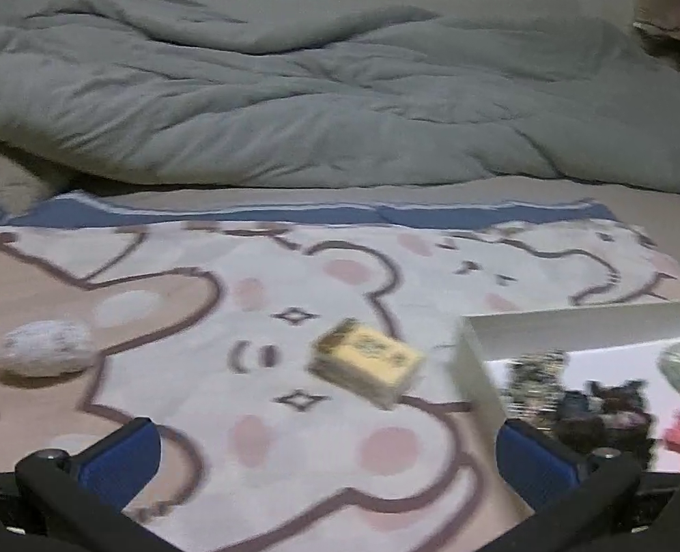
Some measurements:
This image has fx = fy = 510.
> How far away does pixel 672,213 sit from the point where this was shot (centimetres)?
82.6 cm.
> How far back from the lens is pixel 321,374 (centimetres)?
38.6 cm.
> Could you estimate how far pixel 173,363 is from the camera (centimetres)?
38.2 cm.
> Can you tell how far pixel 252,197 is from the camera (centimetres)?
69.0 cm.
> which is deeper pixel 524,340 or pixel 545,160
Pixel 545,160.
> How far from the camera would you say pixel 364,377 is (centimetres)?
36.2 cm.
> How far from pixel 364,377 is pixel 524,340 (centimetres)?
15.3 cm.
